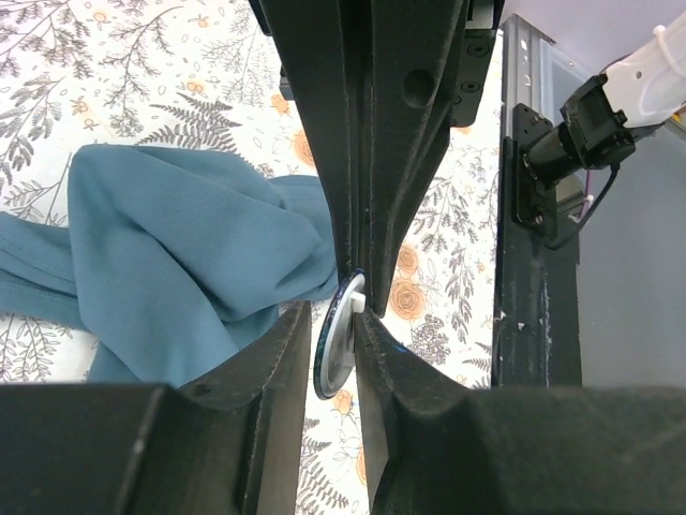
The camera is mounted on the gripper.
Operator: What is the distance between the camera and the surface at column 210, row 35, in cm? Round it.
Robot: 40
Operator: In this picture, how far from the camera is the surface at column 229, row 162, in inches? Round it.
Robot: 13
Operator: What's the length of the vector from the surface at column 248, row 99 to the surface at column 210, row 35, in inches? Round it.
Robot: 3
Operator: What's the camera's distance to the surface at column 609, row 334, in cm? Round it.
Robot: 52
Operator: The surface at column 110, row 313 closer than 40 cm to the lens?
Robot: Yes.
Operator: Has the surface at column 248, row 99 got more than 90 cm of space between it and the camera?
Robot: No.
